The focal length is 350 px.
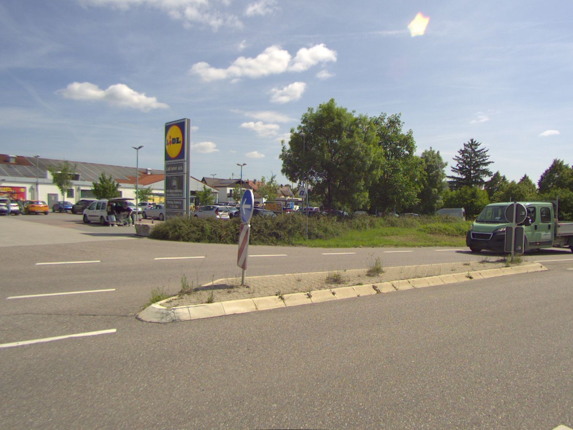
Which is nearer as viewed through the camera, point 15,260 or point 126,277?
point 126,277

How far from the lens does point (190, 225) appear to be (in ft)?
54.4

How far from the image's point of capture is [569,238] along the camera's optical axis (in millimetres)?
15711

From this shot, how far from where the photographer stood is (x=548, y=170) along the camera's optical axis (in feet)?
165

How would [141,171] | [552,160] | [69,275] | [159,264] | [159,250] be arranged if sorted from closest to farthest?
[69,275] < [159,264] < [159,250] < [552,160] < [141,171]

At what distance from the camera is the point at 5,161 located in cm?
5928

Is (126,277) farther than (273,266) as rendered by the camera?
No

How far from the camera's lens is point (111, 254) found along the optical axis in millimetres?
10681

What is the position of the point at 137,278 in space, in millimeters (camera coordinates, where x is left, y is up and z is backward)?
(3116, -1274, -7425)

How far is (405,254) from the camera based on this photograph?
1246cm

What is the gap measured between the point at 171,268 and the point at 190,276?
137 cm

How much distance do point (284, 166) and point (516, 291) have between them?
699 inches

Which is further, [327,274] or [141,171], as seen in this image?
[141,171]

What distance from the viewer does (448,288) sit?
683 centimetres

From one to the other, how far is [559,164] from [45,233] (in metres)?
61.0

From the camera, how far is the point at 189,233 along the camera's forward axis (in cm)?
1635

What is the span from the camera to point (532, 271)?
9095mm

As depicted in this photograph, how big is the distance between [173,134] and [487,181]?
71.3 meters

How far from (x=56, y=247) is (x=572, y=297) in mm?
14351

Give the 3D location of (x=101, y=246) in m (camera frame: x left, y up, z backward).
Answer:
(6.58, -1.07, -12.66)

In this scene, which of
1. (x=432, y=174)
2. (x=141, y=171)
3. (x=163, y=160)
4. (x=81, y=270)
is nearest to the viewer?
(x=81, y=270)

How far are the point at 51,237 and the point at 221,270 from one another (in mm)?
10818

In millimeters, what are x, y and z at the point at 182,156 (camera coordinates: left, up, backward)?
(5418, 2917, -18545)
